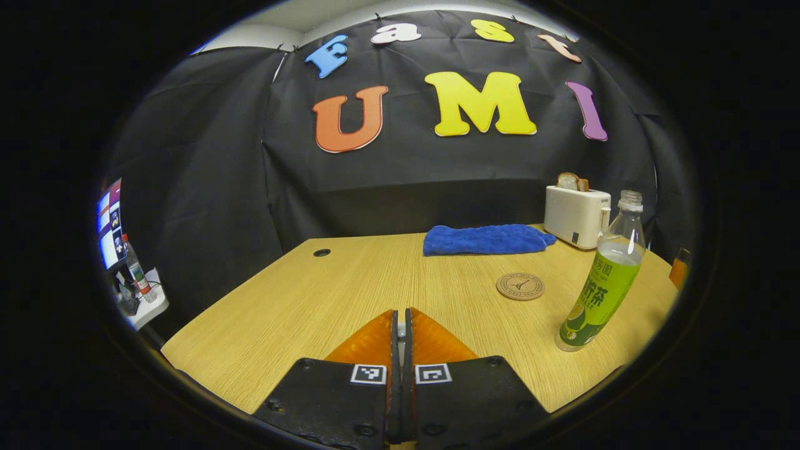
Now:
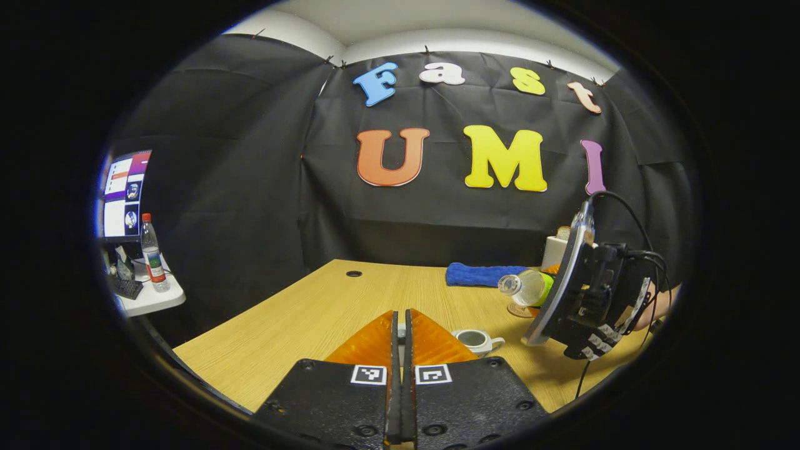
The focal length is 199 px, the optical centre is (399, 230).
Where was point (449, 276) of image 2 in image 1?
[426, 244]
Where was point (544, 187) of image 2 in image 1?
[533, 130]
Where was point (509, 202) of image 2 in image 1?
[492, 149]
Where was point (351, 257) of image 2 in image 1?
[327, 233]
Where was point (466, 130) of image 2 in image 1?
[428, 78]
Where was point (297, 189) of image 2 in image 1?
[263, 174]
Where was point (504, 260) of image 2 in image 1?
[497, 218]
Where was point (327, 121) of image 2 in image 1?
[282, 101]
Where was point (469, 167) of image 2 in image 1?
[437, 115]
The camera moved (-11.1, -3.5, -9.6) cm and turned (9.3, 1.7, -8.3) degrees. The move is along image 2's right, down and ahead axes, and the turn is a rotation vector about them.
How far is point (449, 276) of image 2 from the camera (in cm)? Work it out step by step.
Same point in image 1: (426, 244)
Lens distortion: too large to triangulate
Estimated depth ≈ 60.6 cm
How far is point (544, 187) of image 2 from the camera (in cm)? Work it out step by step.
Same point in image 1: (533, 130)
Lens distortion: too large to triangulate
Estimated depth ≈ 64.8 cm
